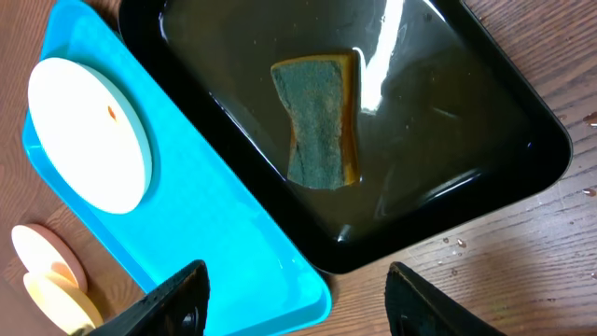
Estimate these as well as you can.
Q1. How far does the camera sit from the spot at pixel (260, 38)?
A1. About 22.8 cm from the camera.

Q2. At which pixel can you see the glossy black tray, and how far away, in centimeters?
A2. (485, 111), 18.7 cm

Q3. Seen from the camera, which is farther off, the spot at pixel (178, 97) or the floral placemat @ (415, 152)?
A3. I can't find the floral placemat in this picture.

Q4. Calculate the distance from the green-and-yellow sponge @ (318, 118) to the spot at pixel (292, 66).
A4. Best guess: 3.9 cm.

Q5. Find the depth of the spot at pixel (264, 250).
A5. Roughly 32.6 cm from the viewpoint.

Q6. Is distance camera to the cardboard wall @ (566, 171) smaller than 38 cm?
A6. This image doesn't seem to have a cardboard wall in it.

